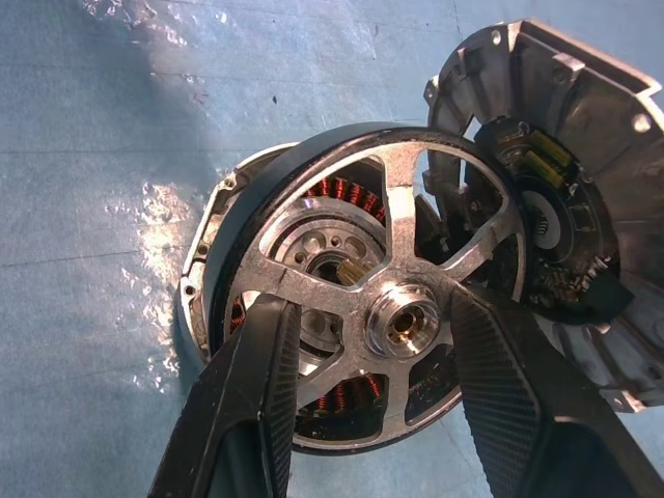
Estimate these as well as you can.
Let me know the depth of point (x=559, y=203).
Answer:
9.8 centimeters
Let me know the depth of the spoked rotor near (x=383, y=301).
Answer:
9.0 centimeters
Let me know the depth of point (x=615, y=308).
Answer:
9.2 centimeters
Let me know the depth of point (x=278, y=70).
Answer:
18.1 centimeters
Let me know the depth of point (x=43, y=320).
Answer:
12.4 centimeters
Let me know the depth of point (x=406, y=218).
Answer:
8.7 centimeters
